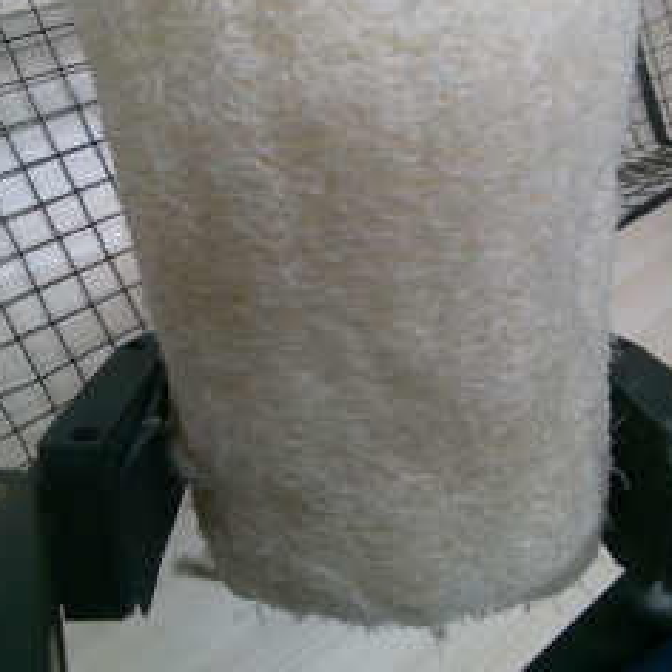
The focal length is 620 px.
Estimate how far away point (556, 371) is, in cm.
6.3
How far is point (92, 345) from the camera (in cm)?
21.5
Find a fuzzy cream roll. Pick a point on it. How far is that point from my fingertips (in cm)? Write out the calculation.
Where the fingertips would meet: at (366, 371), depth ≈ 11.4 cm
Fuzzy cream roll: at (365, 135), depth ≈ 5.0 cm
Forward = object depth − fingertip depth = 5.0 − 11.4 = -6.4 cm
Right of the fingertips ≈ -0.5 cm
Down from the fingertips ≈ -2.3 cm
Distance = √(forward² + right² + down²) = √((-6.4)² + (-0.5)² + (-2.3)²) = 6.8 cm
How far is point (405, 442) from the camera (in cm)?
6.3
